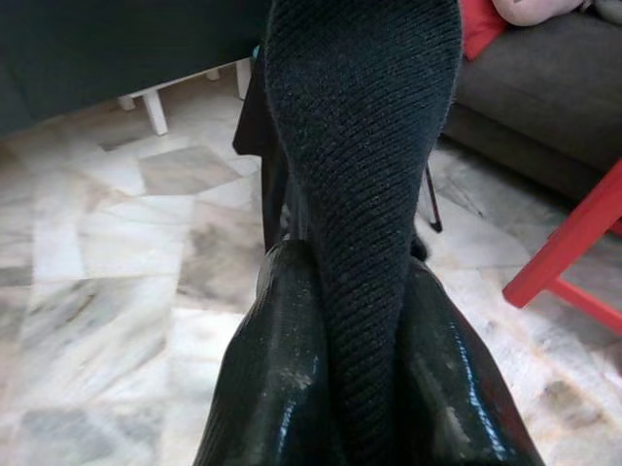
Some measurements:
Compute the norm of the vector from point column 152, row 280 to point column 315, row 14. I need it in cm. Straight line: 95.8 cm.
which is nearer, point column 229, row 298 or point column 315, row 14 It looks like point column 315, row 14 is nearer.
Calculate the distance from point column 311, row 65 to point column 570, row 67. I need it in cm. Close to 110.5 cm.
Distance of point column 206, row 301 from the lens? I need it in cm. Its depth is about 90.2 cm.
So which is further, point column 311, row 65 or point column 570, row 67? Point column 570, row 67 is deeper.
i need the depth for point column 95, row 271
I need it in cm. I'd estimate 94.5 cm.
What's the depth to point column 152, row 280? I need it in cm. 93.5 cm, roughly.
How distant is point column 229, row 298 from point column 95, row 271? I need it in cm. I get 34.1 cm.
